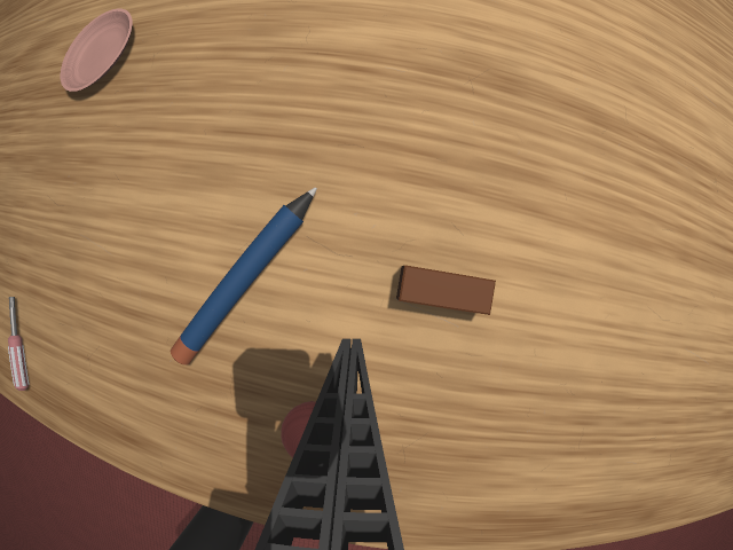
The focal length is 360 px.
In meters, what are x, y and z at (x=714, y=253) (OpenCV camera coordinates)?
(0.305, -0.019, 0.208)

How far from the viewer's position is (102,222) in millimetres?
222

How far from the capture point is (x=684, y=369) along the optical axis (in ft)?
0.69

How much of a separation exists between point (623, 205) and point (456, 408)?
0.19 m

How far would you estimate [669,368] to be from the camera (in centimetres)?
21.0

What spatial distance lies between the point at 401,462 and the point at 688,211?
30.3 centimetres

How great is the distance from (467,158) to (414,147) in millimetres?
35

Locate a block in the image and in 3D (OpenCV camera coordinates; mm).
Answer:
[446,290], at (43, 8, 189)

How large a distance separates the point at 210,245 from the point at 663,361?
350mm

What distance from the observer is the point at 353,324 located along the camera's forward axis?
217mm

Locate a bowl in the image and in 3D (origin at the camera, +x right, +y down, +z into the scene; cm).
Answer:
(96, 49), at (-25.2, -21.0, 22.0)

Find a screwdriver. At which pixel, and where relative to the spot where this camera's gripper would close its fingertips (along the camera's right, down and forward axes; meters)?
(16, 352), offset (-0.318, 0.045, 0.084)

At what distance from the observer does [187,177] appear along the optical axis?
0.22m

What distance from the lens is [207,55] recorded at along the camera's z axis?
0.22 meters

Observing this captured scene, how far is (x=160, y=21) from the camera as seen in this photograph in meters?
0.22

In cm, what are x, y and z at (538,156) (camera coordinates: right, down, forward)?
(11.6, -8.0, 21.4)

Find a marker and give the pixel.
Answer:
(241, 277)

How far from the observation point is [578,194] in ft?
0.70
